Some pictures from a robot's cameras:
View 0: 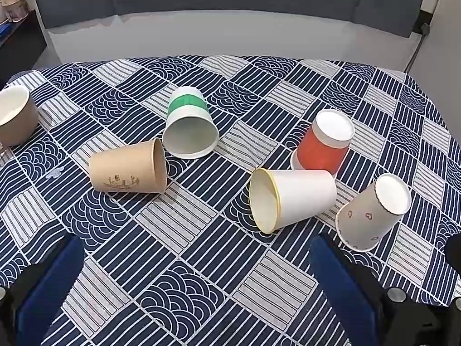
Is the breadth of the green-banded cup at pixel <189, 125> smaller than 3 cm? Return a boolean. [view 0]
false

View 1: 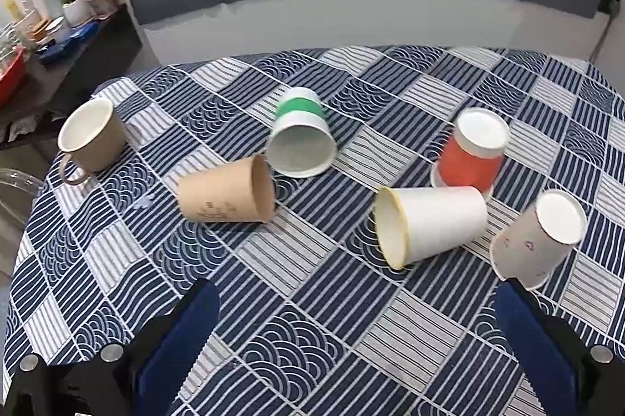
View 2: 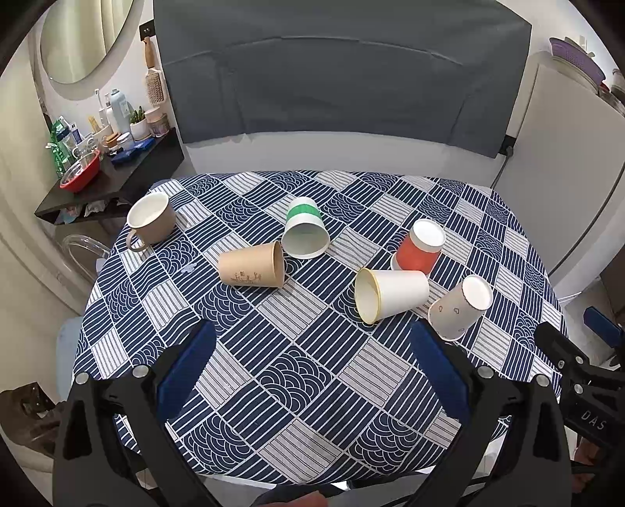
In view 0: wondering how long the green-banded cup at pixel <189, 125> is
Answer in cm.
9.7 cm

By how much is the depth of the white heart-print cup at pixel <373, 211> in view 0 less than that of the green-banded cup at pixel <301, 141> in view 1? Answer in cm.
10.2 cm

